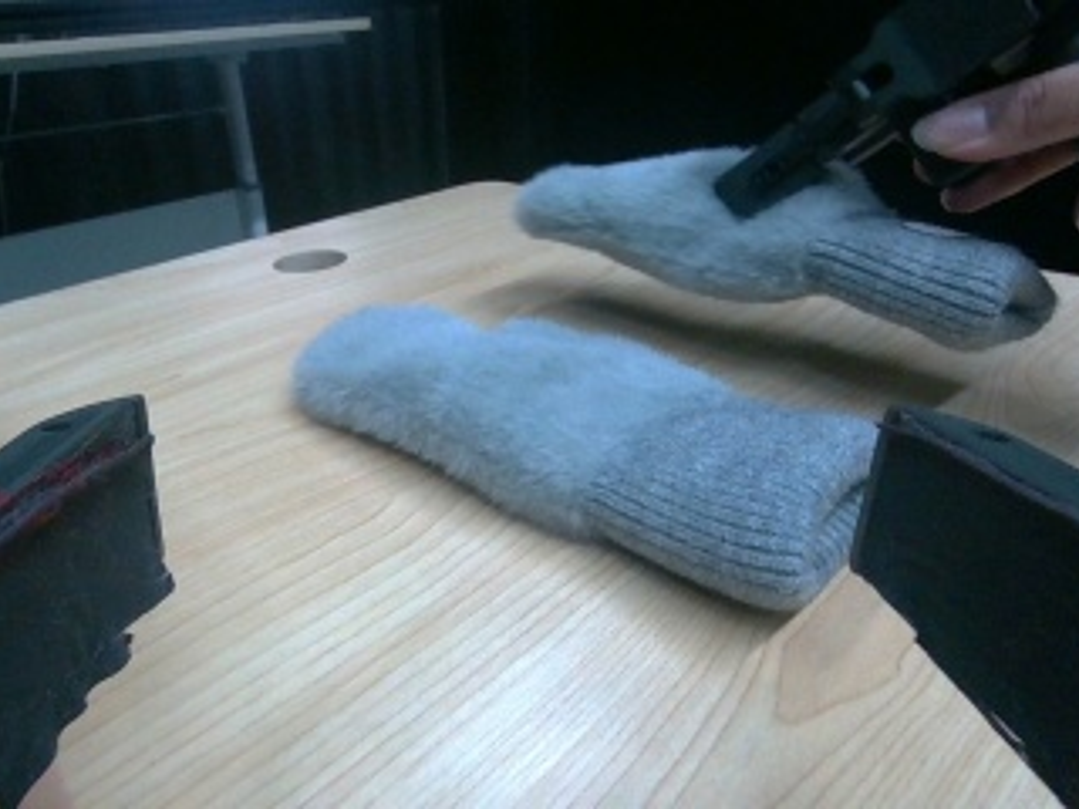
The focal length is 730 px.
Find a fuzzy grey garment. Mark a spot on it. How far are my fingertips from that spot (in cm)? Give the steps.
Where the fingertips would meet: at (504, 446), depth ~ 11.2 cm
Fuzzy grey garment: at (952, 284), depth ~ 23.6 cm
Ahead = object depth - fingertip depth = 23.6 - 11.2 = 12.4 cm
Right of the fingertips ~ 15.8 cm
Down from the fingertips ~ -4.5 cm
Straight-line distance = sqrt(ahead**2 + right**2 + down**2) = sqrt(12.4**2 + 15.8**2 + (-4.5)**2) = 20.6 cm
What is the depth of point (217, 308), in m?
0.422
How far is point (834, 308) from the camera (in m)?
0.366
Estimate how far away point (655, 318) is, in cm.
36.6
